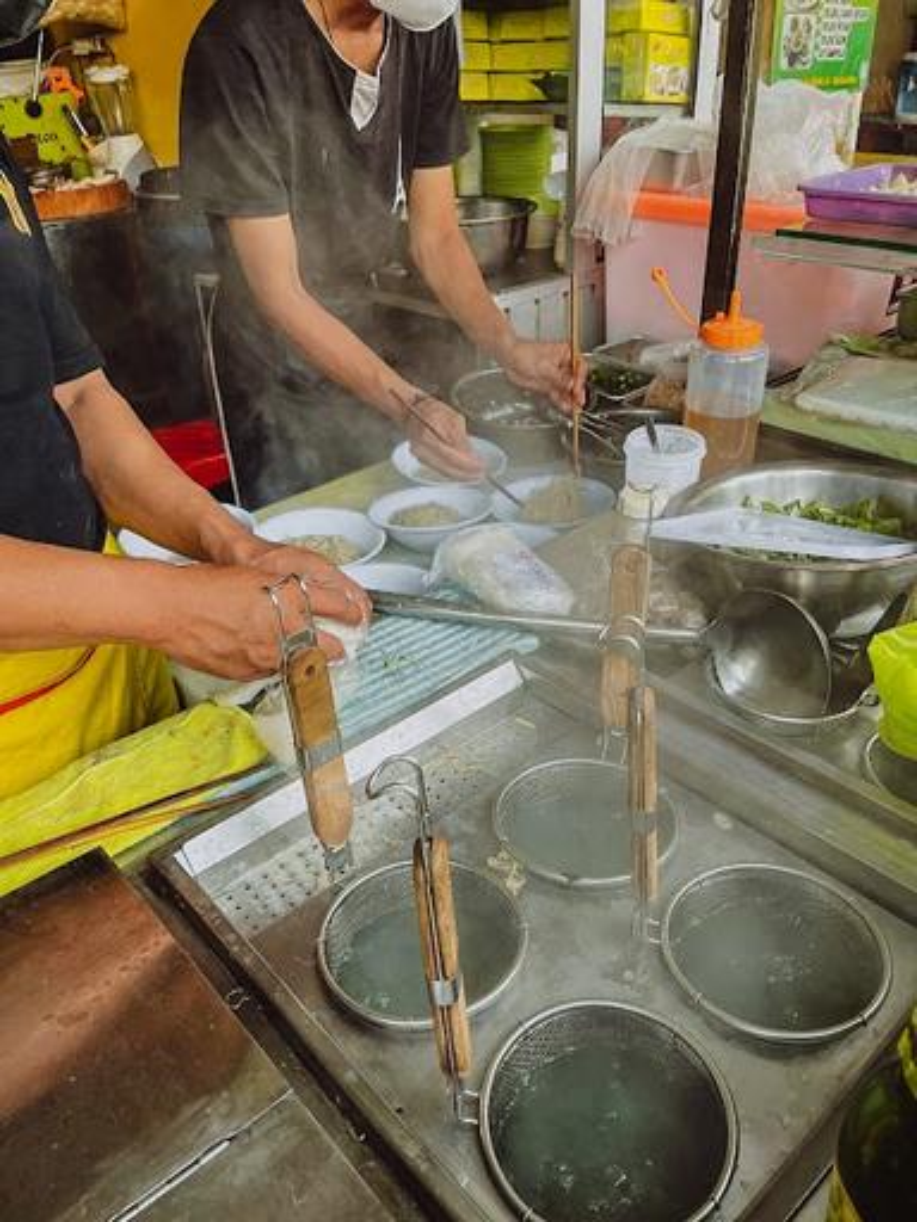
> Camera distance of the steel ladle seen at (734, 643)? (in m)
~1.119m
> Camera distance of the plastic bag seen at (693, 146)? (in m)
~1.972m
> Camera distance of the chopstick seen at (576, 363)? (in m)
~1.523m
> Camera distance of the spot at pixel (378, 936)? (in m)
~0.958m
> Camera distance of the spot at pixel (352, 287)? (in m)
~1.968m
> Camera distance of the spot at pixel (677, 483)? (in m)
~1.287m
